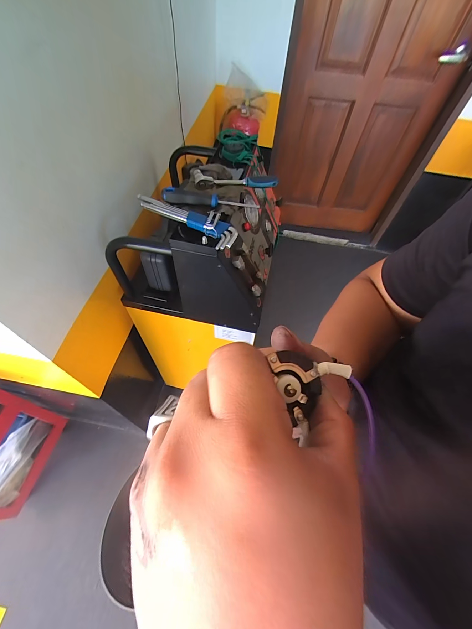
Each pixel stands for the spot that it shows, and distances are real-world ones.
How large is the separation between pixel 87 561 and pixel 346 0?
8.025 feet

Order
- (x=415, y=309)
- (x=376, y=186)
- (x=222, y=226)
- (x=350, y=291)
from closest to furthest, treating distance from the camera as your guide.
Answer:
(x=415, y=309), (x=350, y=291), (x=222, y=226), (x=376, y=186)

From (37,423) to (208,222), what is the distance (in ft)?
3.496

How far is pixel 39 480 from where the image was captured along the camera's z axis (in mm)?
1042

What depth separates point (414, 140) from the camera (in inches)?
57.28

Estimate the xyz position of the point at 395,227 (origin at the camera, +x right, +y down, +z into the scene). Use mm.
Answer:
(1062, -581, 1773)

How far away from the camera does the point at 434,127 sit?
135.4 centimetres

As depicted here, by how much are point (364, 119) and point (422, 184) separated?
508mm

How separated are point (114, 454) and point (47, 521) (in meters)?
0.289

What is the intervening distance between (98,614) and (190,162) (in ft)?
5.369

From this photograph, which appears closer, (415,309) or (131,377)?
(415,309)

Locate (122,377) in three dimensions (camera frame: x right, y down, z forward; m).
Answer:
(-0.497, 0.274, 1.165)

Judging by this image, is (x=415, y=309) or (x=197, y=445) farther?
(x=415, y=309)

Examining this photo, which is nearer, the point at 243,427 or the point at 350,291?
the point at 243,427

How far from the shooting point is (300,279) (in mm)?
2165

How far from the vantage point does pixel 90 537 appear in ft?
3.302

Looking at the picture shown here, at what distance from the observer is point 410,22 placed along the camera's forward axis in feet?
3.710

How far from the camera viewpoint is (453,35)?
113.6 centimetres

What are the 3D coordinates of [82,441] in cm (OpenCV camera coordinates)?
(-65.3, 54.3, 113.9)

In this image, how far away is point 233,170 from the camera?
0.651m

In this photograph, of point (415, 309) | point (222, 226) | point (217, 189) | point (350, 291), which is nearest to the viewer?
point (415, 309)

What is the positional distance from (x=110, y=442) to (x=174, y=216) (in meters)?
1.101

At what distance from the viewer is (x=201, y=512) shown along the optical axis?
7.4 centimetres
